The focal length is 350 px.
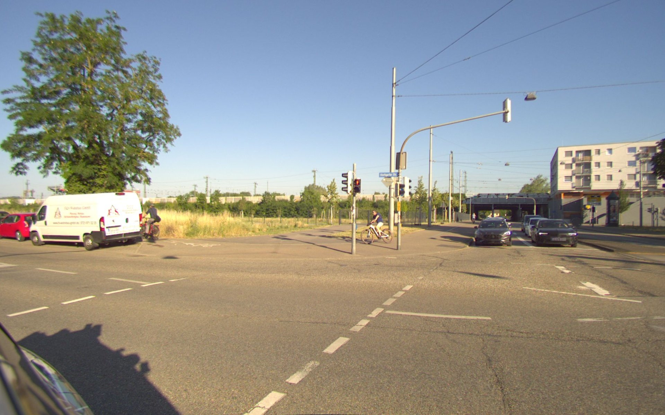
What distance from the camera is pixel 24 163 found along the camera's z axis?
2520cm

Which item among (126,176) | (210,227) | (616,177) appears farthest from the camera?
(616,177)

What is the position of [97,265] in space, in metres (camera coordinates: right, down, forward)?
(-6.70, 1.66, 10.07)

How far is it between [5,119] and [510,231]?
3399 cm

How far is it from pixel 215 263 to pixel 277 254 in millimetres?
3035

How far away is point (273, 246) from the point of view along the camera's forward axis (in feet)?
53.1

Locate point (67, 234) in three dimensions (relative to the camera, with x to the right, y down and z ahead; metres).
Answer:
(-11.81, 1.26, 15.69)

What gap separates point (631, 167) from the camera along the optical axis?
7350 cm

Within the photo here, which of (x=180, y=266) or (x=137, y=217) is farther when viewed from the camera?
(x=137, y=217)

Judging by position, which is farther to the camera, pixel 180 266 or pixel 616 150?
pixel 616 150

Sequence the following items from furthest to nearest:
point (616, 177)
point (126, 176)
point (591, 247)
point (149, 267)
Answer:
point (616, 177)
point (126, 176)
point (591, 247)
point (149, 267)

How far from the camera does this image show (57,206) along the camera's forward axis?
16.0 m

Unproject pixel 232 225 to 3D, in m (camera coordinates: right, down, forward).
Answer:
(-6.65, 1.29, 24.32)

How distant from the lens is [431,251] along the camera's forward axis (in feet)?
48.7

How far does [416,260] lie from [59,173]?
28832mm

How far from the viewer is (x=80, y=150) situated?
83.5ft

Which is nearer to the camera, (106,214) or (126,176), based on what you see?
(106,214)

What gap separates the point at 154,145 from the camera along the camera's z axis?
31606mm

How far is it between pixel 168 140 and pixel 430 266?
24226 millimetres

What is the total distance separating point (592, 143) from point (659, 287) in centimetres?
8875

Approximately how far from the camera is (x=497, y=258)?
39.7ft

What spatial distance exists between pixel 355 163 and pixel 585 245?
13.6m

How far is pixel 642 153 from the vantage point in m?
73.4
